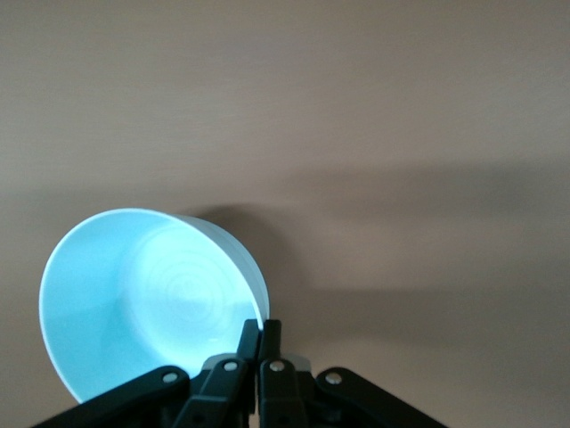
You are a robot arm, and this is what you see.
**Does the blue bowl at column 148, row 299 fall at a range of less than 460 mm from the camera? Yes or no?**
Yes.

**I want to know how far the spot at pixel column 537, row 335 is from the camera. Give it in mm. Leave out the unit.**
202

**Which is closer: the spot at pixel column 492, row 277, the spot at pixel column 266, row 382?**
spot at pixel column 266, row 382

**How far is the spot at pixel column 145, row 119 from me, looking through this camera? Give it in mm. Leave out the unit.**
213

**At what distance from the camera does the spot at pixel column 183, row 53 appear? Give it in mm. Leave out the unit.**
203

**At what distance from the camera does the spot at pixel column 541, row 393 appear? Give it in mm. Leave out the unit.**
207

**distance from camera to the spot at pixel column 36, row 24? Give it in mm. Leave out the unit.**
213

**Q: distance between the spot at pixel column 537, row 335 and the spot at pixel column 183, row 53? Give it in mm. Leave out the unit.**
267

